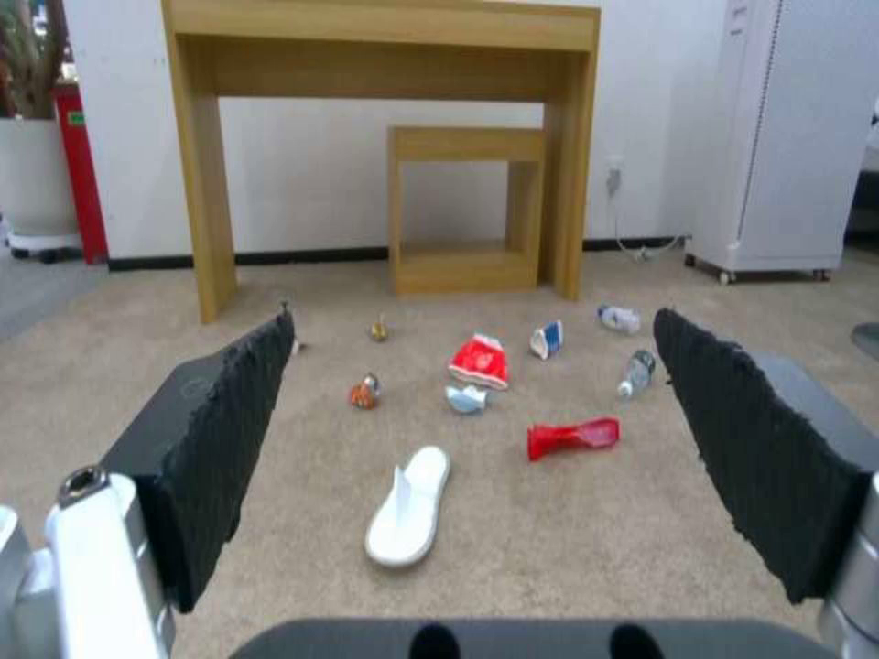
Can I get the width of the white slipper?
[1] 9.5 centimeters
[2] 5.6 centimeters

[1]

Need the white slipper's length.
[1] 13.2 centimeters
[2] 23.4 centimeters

[2]

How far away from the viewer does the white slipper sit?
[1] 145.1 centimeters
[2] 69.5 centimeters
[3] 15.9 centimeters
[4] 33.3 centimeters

[2]

